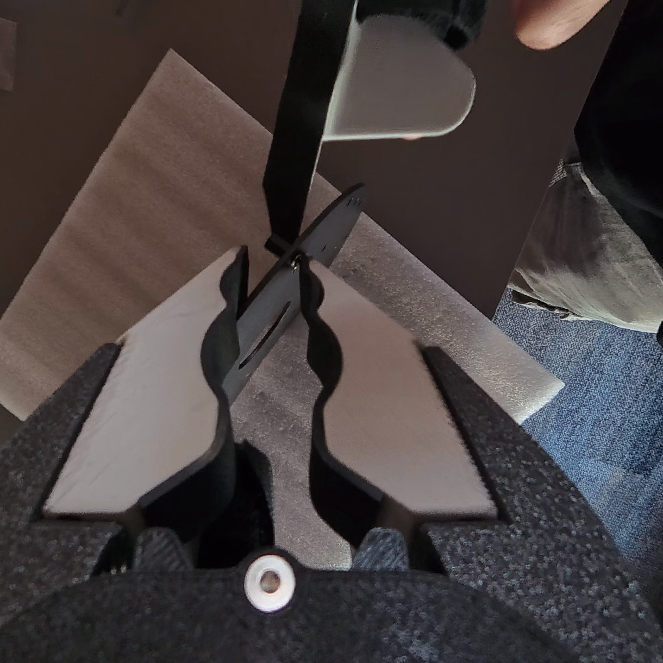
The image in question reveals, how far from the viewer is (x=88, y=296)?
282 millimetres

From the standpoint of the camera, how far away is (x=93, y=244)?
0.272 m

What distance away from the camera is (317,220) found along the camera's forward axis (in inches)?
5.70

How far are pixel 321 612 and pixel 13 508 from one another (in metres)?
0.045

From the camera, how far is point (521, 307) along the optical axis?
1.363m

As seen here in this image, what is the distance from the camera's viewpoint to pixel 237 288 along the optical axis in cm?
12.3

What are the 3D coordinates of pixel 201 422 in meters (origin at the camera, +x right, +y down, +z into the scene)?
(-0.023, 0.015, 0.075)

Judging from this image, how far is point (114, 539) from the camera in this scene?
0.059 meters

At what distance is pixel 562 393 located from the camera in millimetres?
1456

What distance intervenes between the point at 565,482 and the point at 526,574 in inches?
0.71

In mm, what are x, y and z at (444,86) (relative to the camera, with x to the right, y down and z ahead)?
(35, -79, 139)

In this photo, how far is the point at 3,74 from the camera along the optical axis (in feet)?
0.791

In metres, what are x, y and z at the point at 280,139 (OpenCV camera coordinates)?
(-0.017, -0.061, 0.132)

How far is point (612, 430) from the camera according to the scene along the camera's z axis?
1.479 metres
